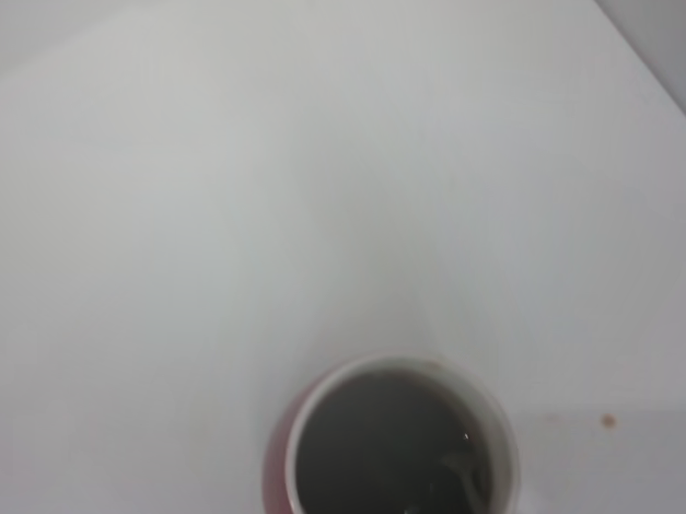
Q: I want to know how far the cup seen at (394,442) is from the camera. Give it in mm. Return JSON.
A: {"answer_mm": 294}
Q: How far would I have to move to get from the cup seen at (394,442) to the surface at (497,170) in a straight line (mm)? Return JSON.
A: {"answer_mm": 164}
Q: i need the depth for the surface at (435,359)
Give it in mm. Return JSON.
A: {"answer_mm": 323}
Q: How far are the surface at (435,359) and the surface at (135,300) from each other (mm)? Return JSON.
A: {"answer_mm": 147}
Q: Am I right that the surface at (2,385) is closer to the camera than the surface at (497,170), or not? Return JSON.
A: {"answer": true}
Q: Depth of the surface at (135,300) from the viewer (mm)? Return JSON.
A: {"answer_mm": 316}
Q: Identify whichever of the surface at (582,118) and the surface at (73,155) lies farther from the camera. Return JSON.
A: {"answer": "surface at (582,118)"}
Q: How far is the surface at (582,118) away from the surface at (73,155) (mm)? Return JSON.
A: {"answer_mm": 284}
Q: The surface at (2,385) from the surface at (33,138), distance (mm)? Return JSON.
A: {"answer_mm": 126}
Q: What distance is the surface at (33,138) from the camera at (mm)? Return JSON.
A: {"answer_mm": 341}
